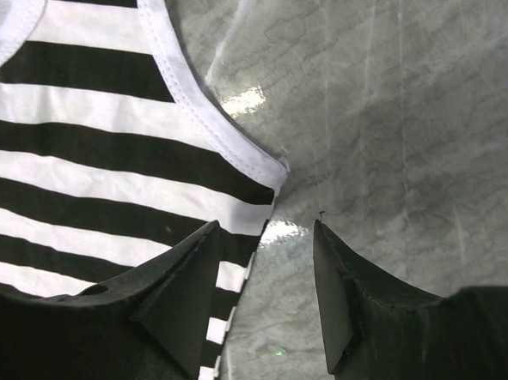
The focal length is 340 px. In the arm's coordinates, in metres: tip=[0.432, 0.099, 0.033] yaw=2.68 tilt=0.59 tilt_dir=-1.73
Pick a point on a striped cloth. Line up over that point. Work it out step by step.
Striped cloth: pixel (119, 159)
Where the gripper would land: (275, 214)
Gap right in the image ~ -0.081 m
Gap up in the image ~ 0.026 m
Image right, in the arm's axes = (cos(yaw), sin(yaw)) = (cos(2.68), sin(2.68)) = (-0.895, 0.445)
Image up, in the arm's axes = (-sin(yaw), cos(yaw)) = (-0.445, -0.895)
Move = gap right * image right + gap up * image up = -0.081 * (-0.895, 0.445) + 0.026 * (-0.445, -0.895) = (0.061, -0.059) m
New position = tip + move = (0.432, 0.099) + (0.061, -0.059) = (0.493, 0.040) m
Length of the move = sqrt(0.061**2 + (-0.059)**2) = 0.085 m
Already lined up (within 0.02 m)? 0.085 >= 0.02, so no
